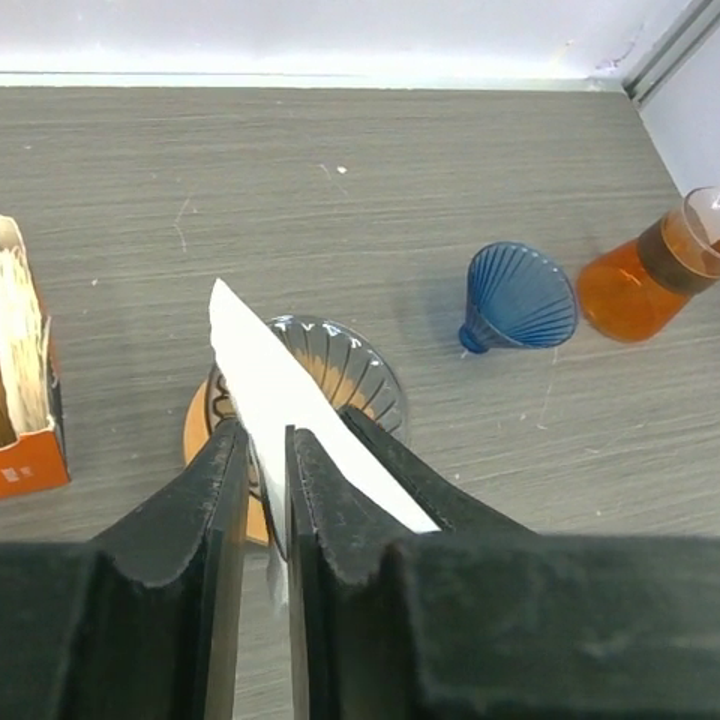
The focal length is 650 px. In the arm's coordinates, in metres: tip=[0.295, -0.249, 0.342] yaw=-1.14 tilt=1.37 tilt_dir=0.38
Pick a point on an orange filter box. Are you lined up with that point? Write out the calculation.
Orange filter box: at (12, 461)
Going straight down, the gripper lands at: (260, 441)
Gap right in the picture ≈ -0.092 m
Gap up in the picture ≈ 0.068 m (measured parallel to the ground, though from here the point appears below the landing spot)
Picture right, in the arm's axes = (cos(yaw), sin(yaw)) = (cos(-1.14), sin(-1.14)) = (0.418, -0.909)
Picture up, in the arm's axes = (-sin(yaw), cos(yaw)) = (0.909, 0.418)
Move = gap right × picture right + gap up × picture up = -0.092 × (0.418, -0.909) + 0.068 × (0.909, 0.418) = (0.023, 0.112) m
Target = tip + move = (0.295, -0.249) + (0.023, 0.112) = (0.318, -0.137) m
Length of the move = √(0.023² + 0.112²) = 0.114 m
Lined up (within 0.02 m)? 0.114 ≥ 0.02, so no
